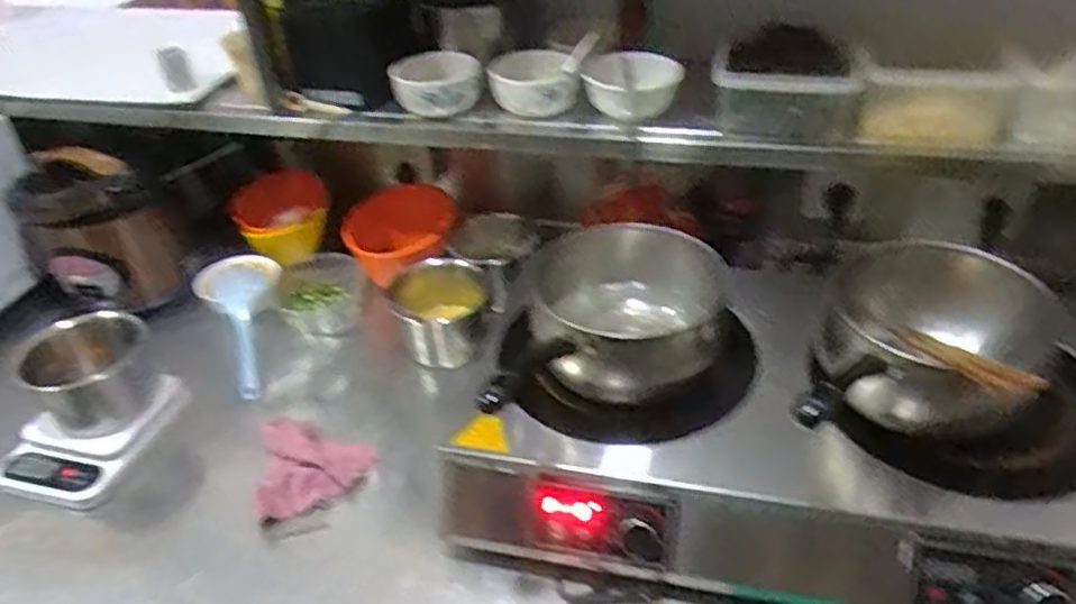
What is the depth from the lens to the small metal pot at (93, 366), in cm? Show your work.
Edges: (12, 373), (158, 373)
Physical size across the view ≈ 17.6 cm
Apparent size = 158 - 12 = 146 px
Focal length ≈ 760 px
Depth = focal length · physical size / apparent size = 760 · 17.6 / 146 = 91.6 cm
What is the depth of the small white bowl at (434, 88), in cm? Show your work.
Edges: (389, 83), (483, 83)
Physical size across the view ≈ 11.8 cm
Apparent size = 483 - 389 = 94 px
Depth = focal length · physical size / apparent size = 760 · 11.8 / 94 = 95.4 cm
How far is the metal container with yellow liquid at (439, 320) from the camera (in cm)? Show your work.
Edges: (439, 258), (439, 369)
Physical size across the view ≈ 15.0 cm
Apparent size = 369 - 258 = 111 px
Depth = focal length · physical size / apparent size = 760 · 15.0 / 111 = 102.7 cm
